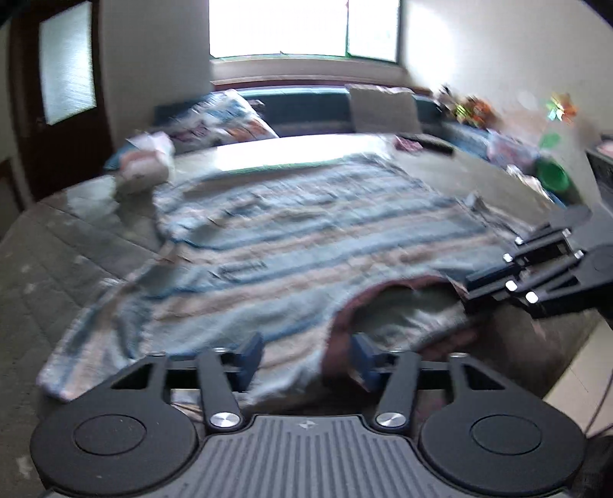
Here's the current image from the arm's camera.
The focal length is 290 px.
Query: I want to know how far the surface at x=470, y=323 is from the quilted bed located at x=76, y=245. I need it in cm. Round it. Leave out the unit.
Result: 47
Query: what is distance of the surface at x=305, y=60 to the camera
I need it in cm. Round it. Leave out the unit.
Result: 214
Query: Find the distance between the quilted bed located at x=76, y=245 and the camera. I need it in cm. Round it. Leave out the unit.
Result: 30
